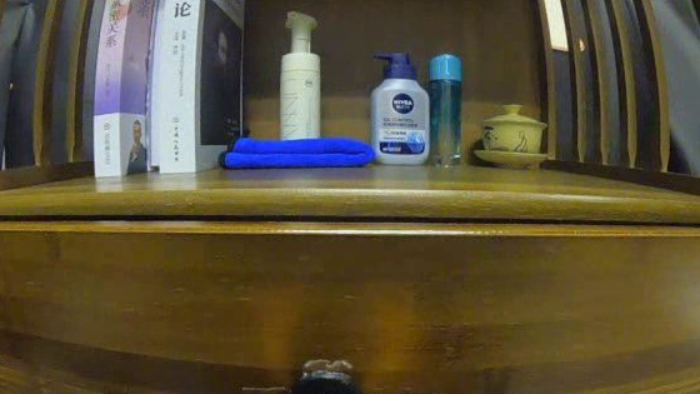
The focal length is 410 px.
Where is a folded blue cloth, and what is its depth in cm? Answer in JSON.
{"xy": [299, 148], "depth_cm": 36.1}
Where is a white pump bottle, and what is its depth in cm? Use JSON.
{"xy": [300, 81], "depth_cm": 39.5}
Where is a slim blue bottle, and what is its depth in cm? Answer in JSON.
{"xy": [445, 109], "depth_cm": 40.7}
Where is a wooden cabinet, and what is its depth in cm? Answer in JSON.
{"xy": [349, 307], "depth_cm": 14.4}
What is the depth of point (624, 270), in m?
0.136
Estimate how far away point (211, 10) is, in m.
0.317
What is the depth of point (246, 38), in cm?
47.3
